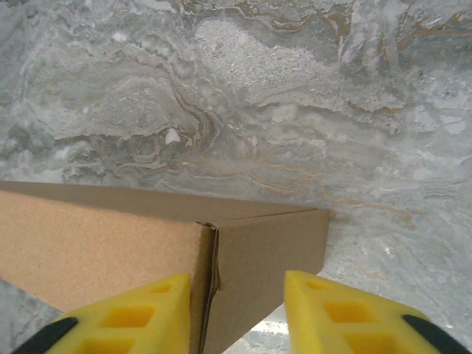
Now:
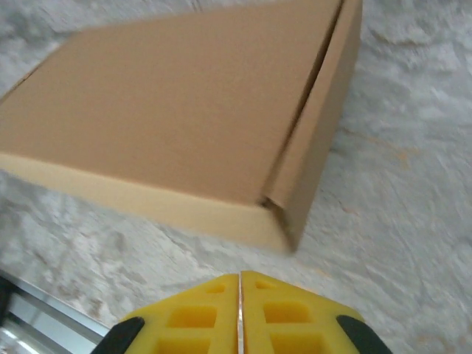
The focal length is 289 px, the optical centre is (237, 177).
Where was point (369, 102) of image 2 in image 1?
[364, 170]
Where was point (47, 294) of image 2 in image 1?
out of view
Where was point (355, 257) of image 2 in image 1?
hidden
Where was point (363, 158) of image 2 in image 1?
[372, 224]
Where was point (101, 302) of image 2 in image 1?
out of view
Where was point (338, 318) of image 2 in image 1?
on the gripper
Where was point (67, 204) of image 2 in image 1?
hidden
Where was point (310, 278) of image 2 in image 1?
hidden
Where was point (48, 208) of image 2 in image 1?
hidden
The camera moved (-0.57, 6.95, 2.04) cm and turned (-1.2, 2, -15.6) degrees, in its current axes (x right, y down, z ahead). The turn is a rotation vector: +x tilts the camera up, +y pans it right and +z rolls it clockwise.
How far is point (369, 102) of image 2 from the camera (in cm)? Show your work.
Match in image 1: (364, 170)
Lens distortion: small
With the camera's turn undone = (364, 170) rotated by (1.2, -2, 15.6) degrees = (350, 197)
Shift in y = 197 - 102 = 95 px
Pixels from centre = 197 - 177 = 20 px
Depth = (focal length · move down - pixels from centre · move ahead) / shift = (289 · 6.95 - 20 · 2.04) / 95 = (2008.55 - 40.8) / 95 = 1967.75 / 95 = 20.7 cm
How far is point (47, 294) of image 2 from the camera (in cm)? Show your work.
Match in image 1: out of view, so can't triangulate
Depth by eye ≈ 31.8 cm
